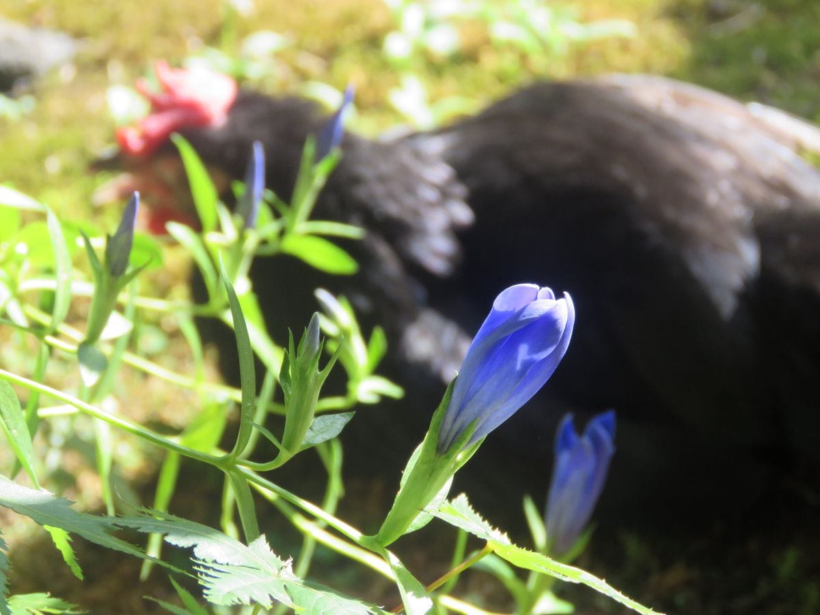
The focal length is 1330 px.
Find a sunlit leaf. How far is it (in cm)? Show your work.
Pixel: (60, 271)
Opposite edges: (50, 210), (56, 329)
Span in pixels = sqrt((56 - 50)^2 + (329 - 210)^2) = 119 px
Actual span: about 2.9 cm
Depth = focal length * actual span / span in pixels = 1330 * 2.9 / 119 = 32.4 cm
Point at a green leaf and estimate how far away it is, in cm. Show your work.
Pixel: (244, 368)
Opposite edges: (221, 263), (244, 448)
Span in pixels = sqrt((244 - 221)^2 + (448 - 263)^2) = 186 px
Actual span: about 3.5 cm
Depth = focal length * actual span / span in pixels = 1330 * 3.5 / 186 = 25.0 cm
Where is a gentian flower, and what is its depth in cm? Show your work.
Pixel: (482, 397)
Opposite edges: (381, 544), (553, 294)
Span in pixels = sqrt((553 - 381)^2 + (544 - 294)^2) = 303 px
Actual span: about 6.0 cm
Depth = focal length * actual span / span in pixels = 1330 * 6.0 / 303 = 26.3 cm
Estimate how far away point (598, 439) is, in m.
0.397
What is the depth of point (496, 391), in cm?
26.4
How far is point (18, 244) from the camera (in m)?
0.359
